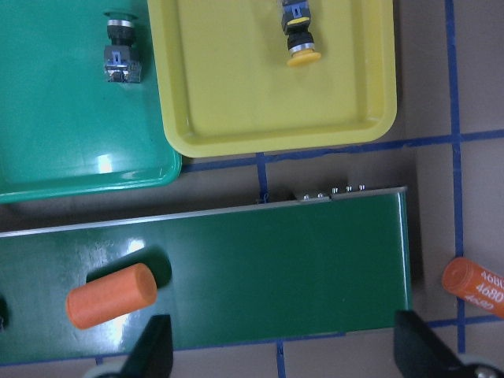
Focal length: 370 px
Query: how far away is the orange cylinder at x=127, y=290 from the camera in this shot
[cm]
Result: about 38.2 centimetres
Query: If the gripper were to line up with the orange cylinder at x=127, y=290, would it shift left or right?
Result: left
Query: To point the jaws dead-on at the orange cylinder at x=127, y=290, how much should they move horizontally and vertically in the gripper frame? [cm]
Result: left: 14.4 centimetres, then down: 7.3 centimetres
